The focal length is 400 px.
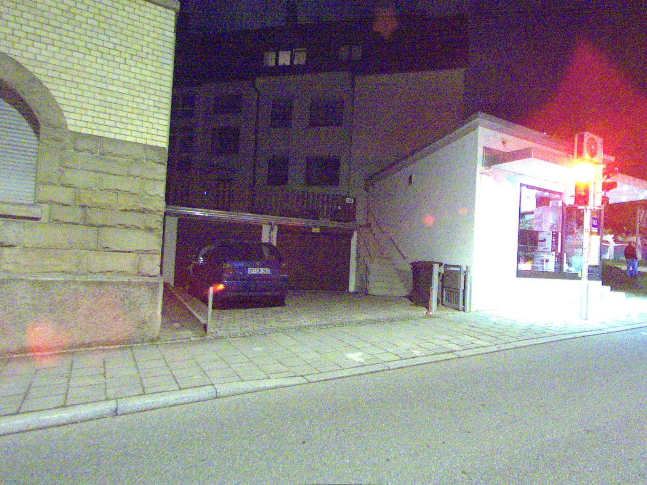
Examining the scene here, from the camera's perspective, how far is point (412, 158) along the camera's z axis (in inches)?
486

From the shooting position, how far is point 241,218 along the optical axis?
12.7 metres

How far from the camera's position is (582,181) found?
823 cm

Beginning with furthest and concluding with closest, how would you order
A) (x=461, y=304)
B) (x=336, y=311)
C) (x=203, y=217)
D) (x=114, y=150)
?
1. (x=203, y=217)
2. (x=461, y=304)
3. (x=336, y=311)
4. (x=114, y=150)

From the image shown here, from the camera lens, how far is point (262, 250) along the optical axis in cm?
833

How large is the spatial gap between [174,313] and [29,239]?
2.89m

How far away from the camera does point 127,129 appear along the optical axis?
5.59 metres

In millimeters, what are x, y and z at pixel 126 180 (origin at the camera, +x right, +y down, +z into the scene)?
(-2663, -808, 5541)

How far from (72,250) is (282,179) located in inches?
566

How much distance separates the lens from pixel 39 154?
16.8 feet

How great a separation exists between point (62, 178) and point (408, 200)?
927cm

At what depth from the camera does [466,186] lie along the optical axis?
358 inches

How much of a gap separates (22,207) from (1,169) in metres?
0.57

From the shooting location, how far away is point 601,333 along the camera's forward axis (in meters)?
6.96

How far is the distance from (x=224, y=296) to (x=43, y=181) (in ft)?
16.7

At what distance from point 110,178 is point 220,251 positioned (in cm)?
301

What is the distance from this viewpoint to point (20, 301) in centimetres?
497

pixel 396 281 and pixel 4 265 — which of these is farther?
pixel 396 281

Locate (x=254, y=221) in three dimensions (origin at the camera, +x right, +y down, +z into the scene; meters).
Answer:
(-2.19, -0.64, 12.86)

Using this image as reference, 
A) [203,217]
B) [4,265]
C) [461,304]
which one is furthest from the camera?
[203,217]

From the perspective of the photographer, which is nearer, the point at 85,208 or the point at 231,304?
the point at 85,208

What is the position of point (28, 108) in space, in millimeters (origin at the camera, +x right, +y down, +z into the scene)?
(-3671, -1600, 5157)

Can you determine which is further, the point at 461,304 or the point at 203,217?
the point at 203,217
